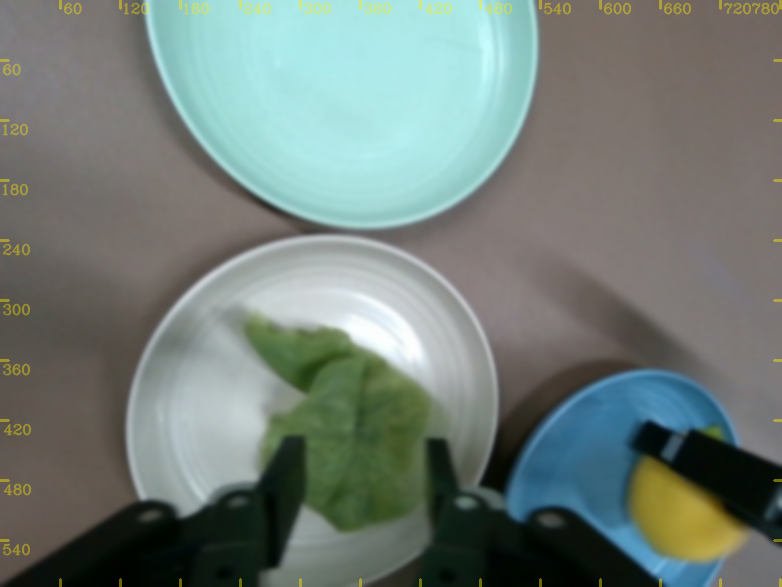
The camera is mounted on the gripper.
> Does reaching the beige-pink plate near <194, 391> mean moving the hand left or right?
left
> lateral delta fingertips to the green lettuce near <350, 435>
left 1.5 centimetres
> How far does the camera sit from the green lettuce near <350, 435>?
approximately 26.3 centimetres
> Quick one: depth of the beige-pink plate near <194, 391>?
approximately 24.5 centimetres
